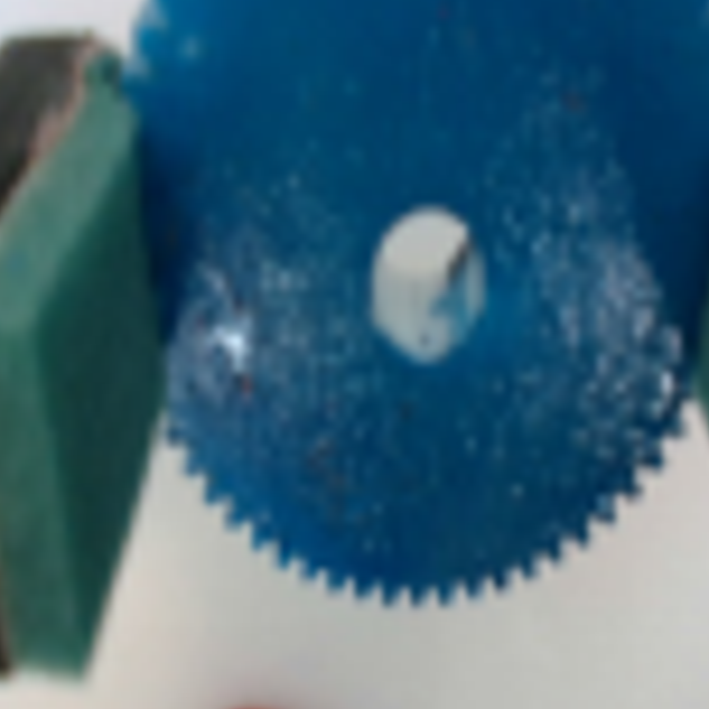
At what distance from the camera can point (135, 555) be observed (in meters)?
0.356

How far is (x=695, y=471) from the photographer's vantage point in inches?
14.04

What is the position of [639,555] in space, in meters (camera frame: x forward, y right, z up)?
(0.379, 0.163, -0.115)

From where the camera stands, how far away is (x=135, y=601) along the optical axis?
1.196 feet

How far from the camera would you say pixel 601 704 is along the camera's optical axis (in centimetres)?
42.4

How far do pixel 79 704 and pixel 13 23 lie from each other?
0.388m

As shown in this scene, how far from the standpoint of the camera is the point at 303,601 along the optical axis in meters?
0.372

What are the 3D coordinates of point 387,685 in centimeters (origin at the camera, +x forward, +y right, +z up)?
(40.2, 2.0, -20.0)

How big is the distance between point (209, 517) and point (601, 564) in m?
0.220

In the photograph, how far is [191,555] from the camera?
0.356m

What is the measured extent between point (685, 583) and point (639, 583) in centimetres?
3.1

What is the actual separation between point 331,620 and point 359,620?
0.052 feet

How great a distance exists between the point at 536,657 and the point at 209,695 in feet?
0.653

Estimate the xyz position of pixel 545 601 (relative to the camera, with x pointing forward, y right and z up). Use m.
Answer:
(0.388, 0.110, -0.143)

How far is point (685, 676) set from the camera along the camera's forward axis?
1.389 feet

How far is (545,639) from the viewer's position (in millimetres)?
398

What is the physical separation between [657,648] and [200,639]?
11.15 inches

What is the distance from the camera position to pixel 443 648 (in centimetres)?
39.6
